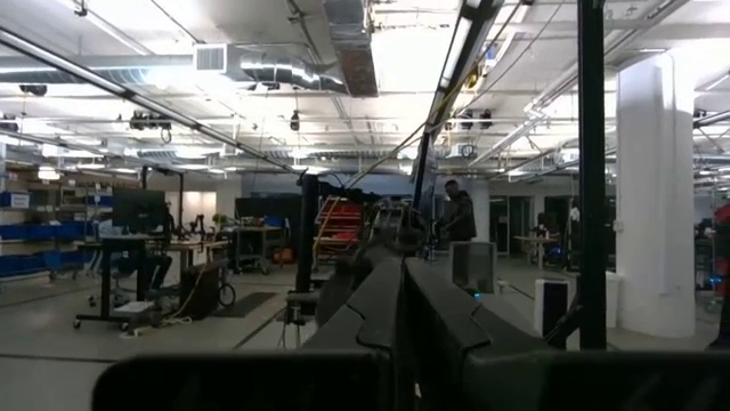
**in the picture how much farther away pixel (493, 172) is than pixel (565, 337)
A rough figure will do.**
497cm

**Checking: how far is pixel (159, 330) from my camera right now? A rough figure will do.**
384cm

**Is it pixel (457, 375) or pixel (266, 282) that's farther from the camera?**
pixel (266, 282)

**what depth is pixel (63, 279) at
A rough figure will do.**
551cm

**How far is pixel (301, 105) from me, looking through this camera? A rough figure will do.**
540cm

